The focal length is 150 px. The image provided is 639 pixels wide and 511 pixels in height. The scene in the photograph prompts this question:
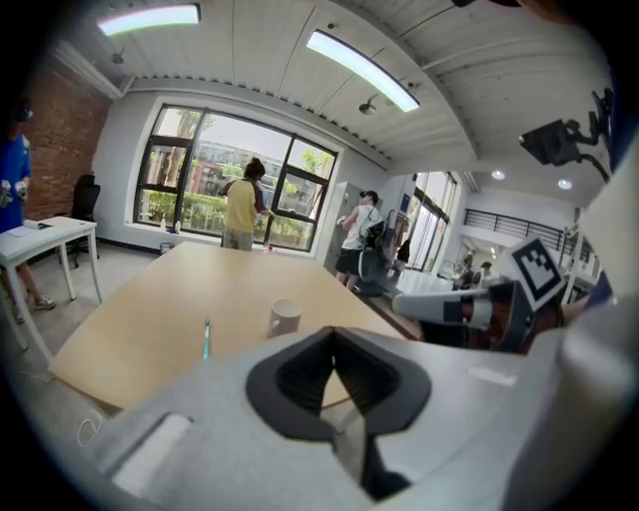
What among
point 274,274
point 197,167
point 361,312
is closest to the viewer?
point 361,312

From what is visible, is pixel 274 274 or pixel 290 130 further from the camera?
pixel 290 130

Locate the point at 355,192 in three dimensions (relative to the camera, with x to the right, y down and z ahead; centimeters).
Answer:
(49.3, -99.6, 229.3)

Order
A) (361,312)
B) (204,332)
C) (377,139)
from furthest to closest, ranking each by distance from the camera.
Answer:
(377,139)
(361,312)
(204,332)

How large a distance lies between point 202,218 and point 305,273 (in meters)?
2.373

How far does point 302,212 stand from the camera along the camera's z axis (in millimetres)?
2778

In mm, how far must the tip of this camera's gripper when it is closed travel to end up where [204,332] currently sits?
365

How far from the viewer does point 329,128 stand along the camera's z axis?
80.80 inches

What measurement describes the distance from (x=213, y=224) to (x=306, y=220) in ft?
5.453

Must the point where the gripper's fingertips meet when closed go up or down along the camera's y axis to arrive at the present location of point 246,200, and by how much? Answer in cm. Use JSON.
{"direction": "up", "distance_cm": 59.2}

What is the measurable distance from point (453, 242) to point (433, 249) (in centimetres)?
117.1

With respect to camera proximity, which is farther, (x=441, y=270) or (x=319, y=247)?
(x=441, y=270)

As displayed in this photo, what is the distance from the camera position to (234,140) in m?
1.878

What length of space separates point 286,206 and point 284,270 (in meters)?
2.090

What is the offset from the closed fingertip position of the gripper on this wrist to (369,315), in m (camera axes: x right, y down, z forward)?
(0.177, 0.204, 0.473)

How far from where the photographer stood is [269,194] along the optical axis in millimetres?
2420

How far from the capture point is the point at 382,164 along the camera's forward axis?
268.1 cm

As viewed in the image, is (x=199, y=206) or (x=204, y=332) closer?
(x=204, y=332)

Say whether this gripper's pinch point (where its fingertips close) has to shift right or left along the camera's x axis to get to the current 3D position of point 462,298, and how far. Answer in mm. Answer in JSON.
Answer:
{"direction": "right", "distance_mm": 121}

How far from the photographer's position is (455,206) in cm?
463.7

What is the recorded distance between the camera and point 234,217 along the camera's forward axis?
1.365 m

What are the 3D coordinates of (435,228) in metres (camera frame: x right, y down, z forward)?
(4.025, -0.944, 4.730)

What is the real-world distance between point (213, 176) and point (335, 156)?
2.208m

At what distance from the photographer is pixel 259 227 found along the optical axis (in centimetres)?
251.2

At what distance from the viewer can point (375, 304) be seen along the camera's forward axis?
209.4 centimetres

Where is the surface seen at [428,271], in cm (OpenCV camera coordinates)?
(419.6, 73.5, 538.4)

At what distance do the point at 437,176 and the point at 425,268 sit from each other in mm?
3410
